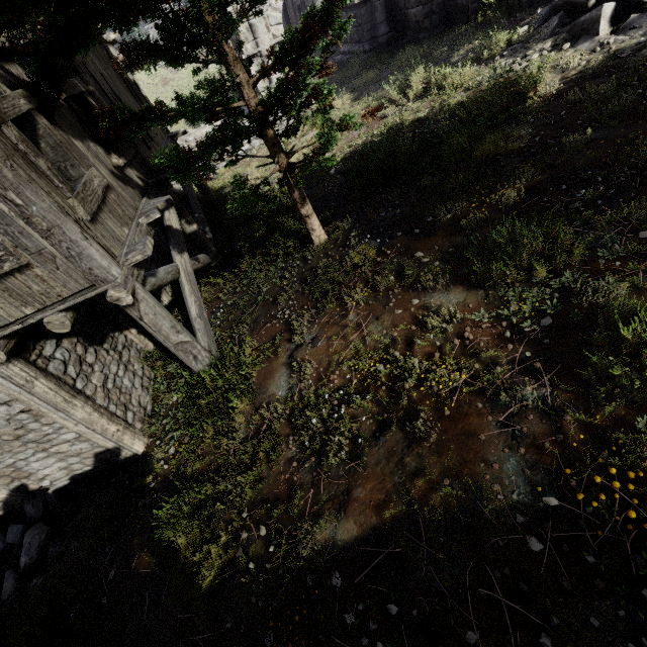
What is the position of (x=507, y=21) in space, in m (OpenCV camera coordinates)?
(6.02, -9.85, 10.56)

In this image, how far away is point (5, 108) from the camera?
393cm

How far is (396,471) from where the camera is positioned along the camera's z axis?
12.2 ft

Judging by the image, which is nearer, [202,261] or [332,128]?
[332,128]

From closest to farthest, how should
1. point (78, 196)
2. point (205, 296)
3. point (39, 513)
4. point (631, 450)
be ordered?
point (631, 450)
point (78, 196)
point (39, 513)
point (205, 296)

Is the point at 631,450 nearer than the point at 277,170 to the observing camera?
Yes

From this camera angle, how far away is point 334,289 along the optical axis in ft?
21.0

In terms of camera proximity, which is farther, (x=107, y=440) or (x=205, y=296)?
(x=205, y=296)

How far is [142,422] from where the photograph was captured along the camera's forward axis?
6.89m

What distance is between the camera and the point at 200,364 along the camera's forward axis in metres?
5.88

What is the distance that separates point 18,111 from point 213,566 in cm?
623

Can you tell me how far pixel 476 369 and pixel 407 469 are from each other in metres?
1.53

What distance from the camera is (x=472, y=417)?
376 centimetres

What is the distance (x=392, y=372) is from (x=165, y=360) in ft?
21.1

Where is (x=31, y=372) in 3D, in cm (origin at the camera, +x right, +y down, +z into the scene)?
(-455, 76, 504)

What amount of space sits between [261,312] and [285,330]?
1.21 m

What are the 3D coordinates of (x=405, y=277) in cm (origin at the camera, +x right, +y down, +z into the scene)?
(140, -78, 550)

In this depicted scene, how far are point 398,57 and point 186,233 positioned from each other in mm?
11687

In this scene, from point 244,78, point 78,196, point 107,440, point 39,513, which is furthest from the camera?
point 39,513

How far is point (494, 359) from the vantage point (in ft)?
13.4

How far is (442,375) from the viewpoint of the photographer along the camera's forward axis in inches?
166

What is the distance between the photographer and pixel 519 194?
5.38m

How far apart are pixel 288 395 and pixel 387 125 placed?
360 inches
